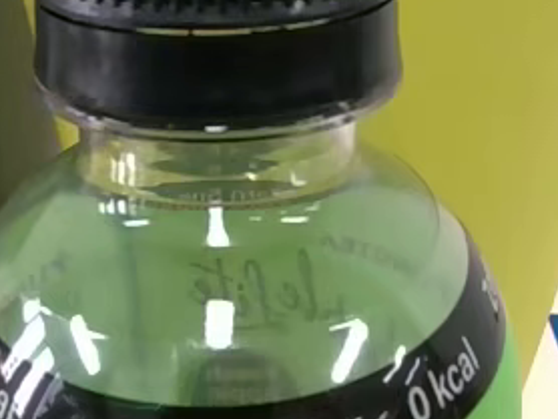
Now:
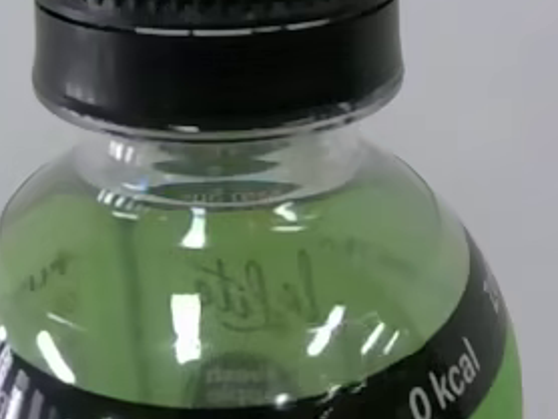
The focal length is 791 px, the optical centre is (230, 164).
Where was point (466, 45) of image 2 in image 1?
out of view
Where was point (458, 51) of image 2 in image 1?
out of view
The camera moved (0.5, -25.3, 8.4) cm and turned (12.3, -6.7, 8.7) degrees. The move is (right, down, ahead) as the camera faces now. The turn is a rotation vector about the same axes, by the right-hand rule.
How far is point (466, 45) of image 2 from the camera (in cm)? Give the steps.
Same point in image 1: out of view, so can't triangulate
Estimated depth: about 21.7 cm
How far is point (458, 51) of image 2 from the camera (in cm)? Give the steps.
Same point in image 1: out of view, so can't triangulate
Estimated depth: about 21.7 cm
